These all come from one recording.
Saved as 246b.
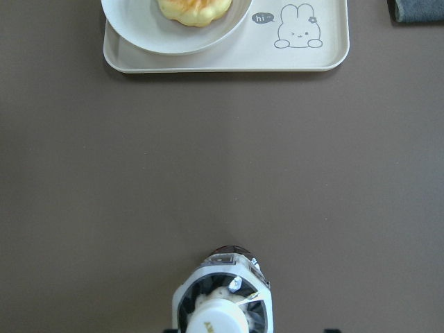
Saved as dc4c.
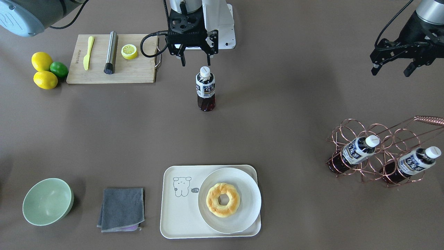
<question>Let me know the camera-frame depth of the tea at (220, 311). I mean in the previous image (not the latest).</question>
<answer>6.1 inches</answer>
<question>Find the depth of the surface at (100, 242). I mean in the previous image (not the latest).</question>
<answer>14.7 inches</answer>
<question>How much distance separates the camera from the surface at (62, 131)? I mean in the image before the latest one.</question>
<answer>15.9 inches</answer>
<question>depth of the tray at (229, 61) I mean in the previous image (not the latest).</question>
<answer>16.0 inches</answer>
